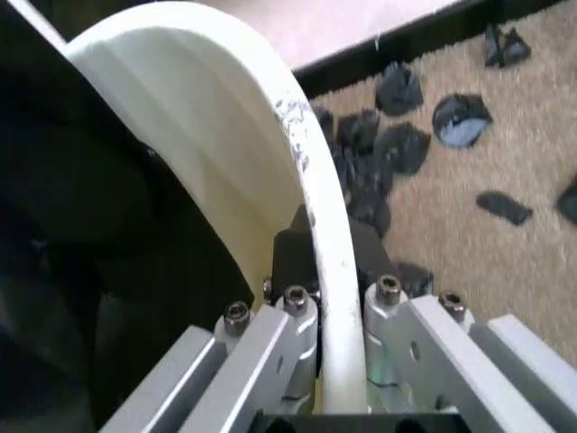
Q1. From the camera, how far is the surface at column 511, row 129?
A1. It's roughly 37.4cm from the lens.

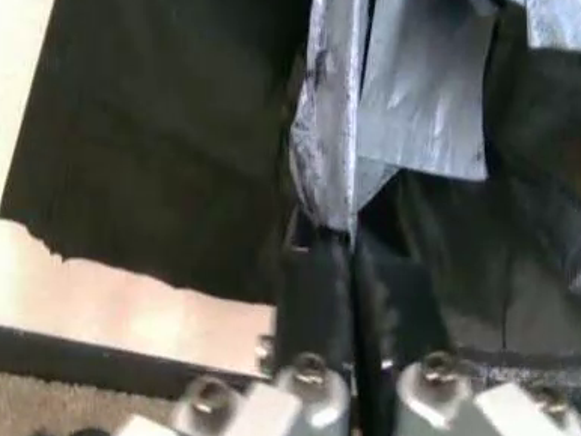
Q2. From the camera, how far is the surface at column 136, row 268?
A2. It's roughly 31.6cm from the lens.

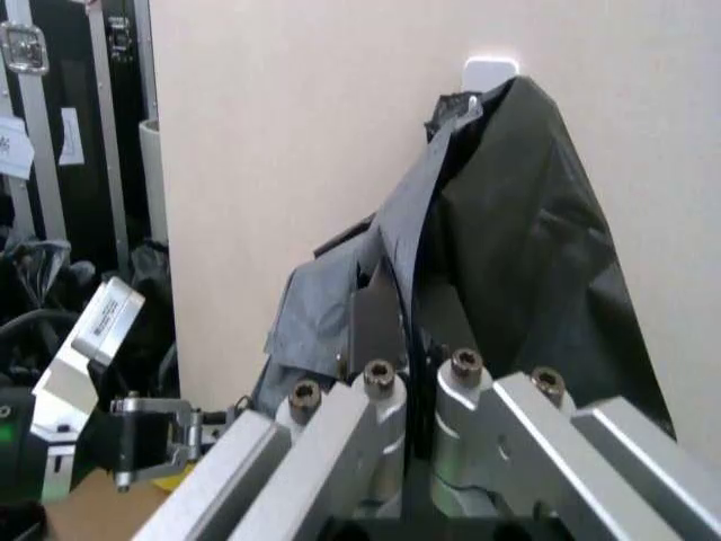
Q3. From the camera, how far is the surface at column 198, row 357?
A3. It's roughly 75.9cm from the lens.

